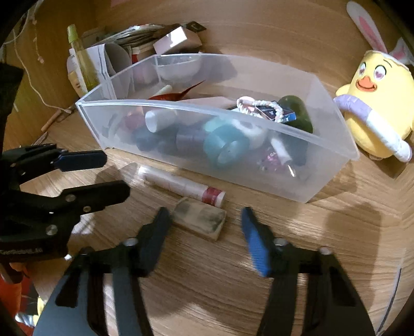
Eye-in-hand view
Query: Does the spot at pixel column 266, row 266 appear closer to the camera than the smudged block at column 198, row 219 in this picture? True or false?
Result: True.
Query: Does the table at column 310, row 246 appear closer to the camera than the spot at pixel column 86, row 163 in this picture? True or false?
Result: True.
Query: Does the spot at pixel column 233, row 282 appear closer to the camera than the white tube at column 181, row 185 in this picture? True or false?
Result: True.
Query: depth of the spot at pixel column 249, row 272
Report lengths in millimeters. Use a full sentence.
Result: From the lens, the spot at pixel column 249, row 272 is about 98 mm away.
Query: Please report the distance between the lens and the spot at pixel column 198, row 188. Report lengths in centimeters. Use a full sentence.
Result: The range from the camera to the spot at pixel column 198, row 188 is 12.8 cm.
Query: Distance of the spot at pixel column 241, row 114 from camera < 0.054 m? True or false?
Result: False.
